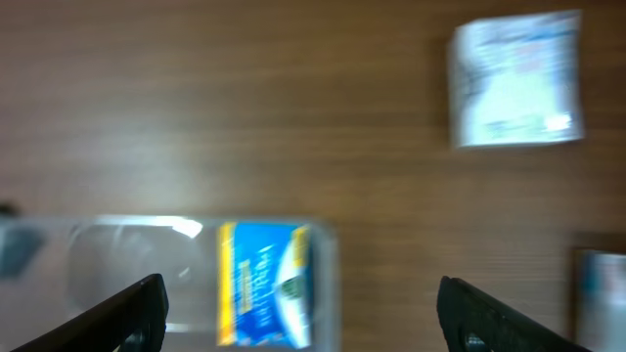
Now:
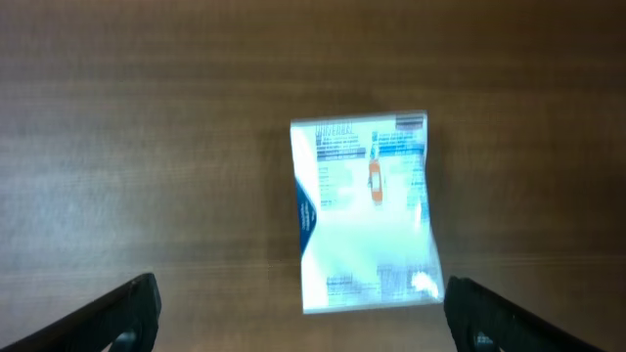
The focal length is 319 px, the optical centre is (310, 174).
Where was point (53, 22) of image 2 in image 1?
out of view
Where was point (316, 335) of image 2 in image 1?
[492, 171]
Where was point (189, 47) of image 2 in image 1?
out of view
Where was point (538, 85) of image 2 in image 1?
out of view
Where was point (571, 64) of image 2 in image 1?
out of view
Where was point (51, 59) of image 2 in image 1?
out of view
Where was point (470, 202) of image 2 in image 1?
out of view
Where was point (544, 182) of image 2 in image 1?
out of view
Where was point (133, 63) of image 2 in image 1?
out of view
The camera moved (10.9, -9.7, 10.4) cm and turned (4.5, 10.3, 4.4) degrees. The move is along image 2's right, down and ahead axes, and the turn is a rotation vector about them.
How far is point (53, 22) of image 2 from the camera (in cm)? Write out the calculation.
In image 1: out of view, so can't triangulate
Depth: about 22.9 cm
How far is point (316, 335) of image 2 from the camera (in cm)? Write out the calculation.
In image 1: (492, 171)
Lens distortion: small
Corrected for the turn = (492, 171) rotated by (-4.5, -10.3, -4.4) degrees = (423, 185)
Shift in y = 185 - 335 = -150 px
Pixels from centre = 185 - 174 = 11 px
Depth = (focal length * move down - pixels from centre * move ahead) / shift = (319 * (-9.7) - 11 * 10.4) / (-150) = (-3094.3 - 114.4) / (-150) = -3208.7 / (-150) = 21.4 cm
